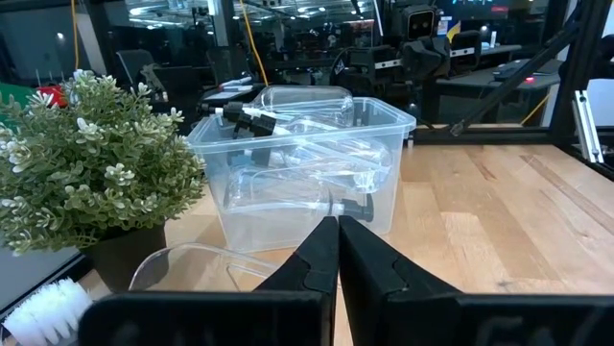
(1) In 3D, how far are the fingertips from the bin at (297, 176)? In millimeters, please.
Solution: I'd put it at 257 mm.
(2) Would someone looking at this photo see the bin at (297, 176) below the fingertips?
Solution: No.
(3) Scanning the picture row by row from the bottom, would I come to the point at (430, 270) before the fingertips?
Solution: Yes.
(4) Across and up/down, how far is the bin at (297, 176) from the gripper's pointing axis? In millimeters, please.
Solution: Go 25 mm left and 69 mm down.
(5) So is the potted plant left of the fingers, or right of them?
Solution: That's left.
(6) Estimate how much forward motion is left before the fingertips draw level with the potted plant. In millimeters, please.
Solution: Roughly 152 mm ahead of the tips.
